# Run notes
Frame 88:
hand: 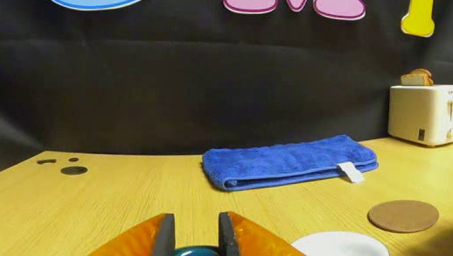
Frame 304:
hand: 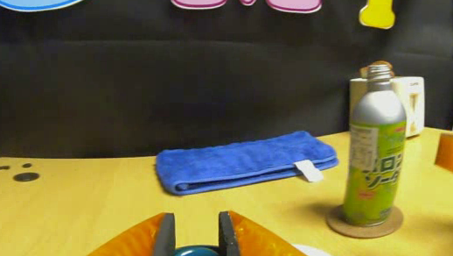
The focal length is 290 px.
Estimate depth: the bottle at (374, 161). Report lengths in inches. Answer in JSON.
{"value_in": 10.1}

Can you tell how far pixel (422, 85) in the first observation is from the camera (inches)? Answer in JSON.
{"value_in": 24.3}

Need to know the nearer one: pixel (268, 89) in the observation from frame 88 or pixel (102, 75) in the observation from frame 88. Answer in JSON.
{"value": "pixel (102, 75) in the observation from frame 88"}

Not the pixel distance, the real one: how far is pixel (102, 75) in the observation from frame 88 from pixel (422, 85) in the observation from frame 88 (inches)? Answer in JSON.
{"value_in": 31.7}

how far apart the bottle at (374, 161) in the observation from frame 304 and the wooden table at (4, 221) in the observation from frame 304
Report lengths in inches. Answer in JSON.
{"value_in": 17.9}

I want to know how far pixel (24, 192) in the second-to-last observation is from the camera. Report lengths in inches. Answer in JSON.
{"value_in": 14.1}

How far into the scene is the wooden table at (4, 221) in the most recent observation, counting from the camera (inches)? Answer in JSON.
{"value_in": 10.7}

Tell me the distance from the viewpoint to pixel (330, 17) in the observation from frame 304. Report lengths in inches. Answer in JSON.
{"value_in": 24.8}

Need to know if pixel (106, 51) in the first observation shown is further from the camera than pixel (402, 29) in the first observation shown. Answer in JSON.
{"value": false}

